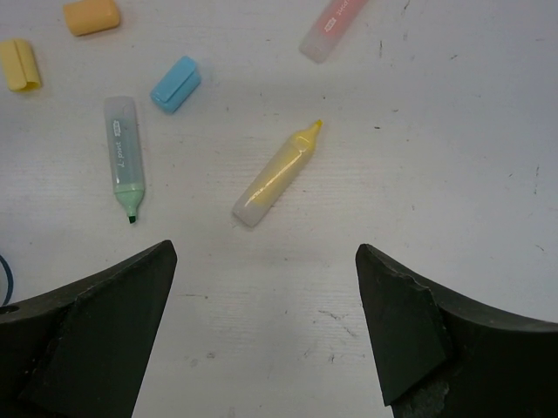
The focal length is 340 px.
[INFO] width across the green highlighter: 2.3 cm
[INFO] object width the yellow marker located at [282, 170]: 2.4 cm
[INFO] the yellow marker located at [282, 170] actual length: 10.4 cm
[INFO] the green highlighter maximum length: 10.2 cm
